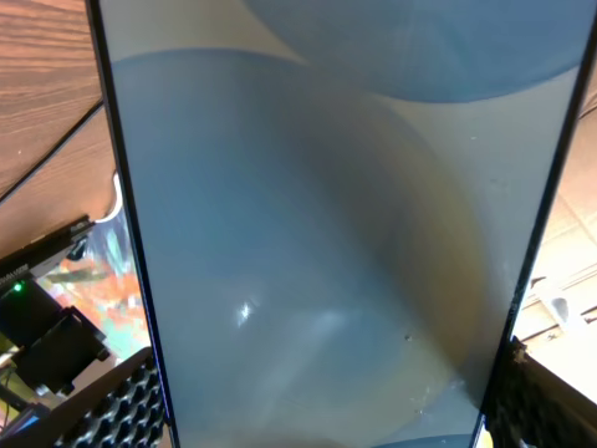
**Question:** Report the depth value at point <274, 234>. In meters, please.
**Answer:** The camera is 0.072 m from point <274, 234>.

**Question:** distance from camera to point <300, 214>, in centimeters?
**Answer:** Roughly 7.0 cm.

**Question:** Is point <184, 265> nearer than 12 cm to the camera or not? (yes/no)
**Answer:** yes

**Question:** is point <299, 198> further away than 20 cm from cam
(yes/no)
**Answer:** no

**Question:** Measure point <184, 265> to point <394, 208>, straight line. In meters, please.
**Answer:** That's roughly 0.039 m.

